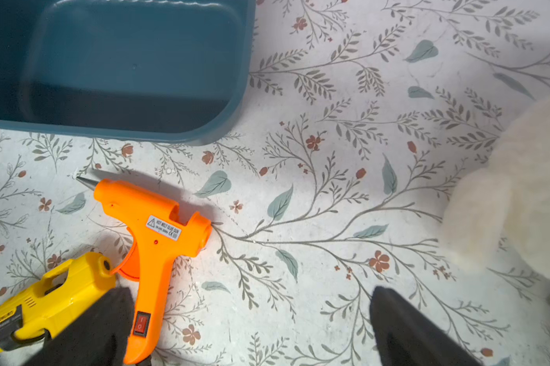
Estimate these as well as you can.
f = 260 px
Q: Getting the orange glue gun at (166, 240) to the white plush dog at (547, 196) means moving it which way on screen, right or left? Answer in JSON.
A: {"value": "right"}
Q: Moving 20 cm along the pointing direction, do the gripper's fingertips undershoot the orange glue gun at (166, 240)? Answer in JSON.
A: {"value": false}
